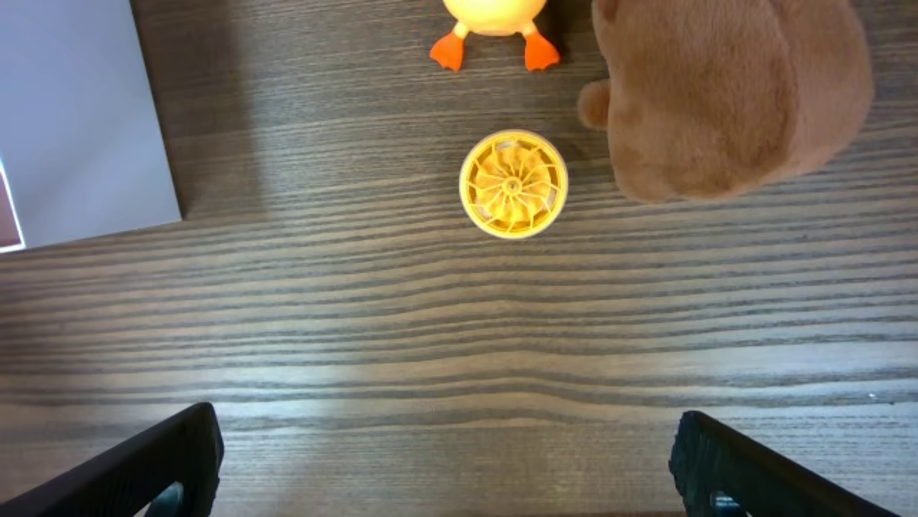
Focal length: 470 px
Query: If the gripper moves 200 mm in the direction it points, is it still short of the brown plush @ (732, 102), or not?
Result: no
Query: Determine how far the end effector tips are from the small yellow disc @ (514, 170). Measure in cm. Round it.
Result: 15 cm
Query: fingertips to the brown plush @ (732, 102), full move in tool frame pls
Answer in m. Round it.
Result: right 0.09 m, then up 0.05 m, then forward 0.09 m
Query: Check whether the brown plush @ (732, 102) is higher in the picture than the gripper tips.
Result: yes
